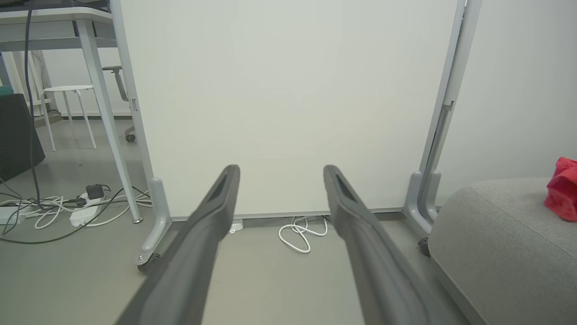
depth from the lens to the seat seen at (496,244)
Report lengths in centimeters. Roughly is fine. About 43 cm from the camera.
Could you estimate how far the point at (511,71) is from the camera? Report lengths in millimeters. Depth: 707 mm.
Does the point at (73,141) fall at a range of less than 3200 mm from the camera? Yep
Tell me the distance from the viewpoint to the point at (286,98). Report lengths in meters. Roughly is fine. Estimated at 0.70 m.
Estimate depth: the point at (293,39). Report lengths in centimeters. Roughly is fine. Estimated at 63 cm.
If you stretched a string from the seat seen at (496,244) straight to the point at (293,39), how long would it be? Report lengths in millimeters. About 690 mm.
